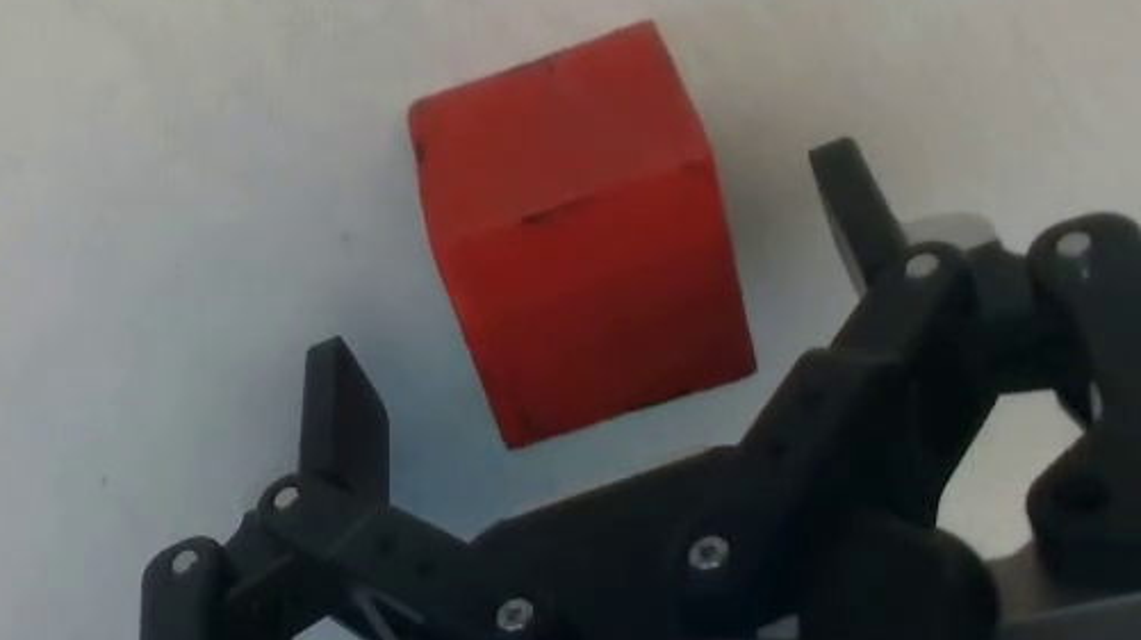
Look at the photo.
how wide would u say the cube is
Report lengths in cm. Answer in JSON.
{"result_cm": 4.8}
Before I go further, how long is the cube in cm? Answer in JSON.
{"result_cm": 6.8}
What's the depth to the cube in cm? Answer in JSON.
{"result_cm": 23.1}
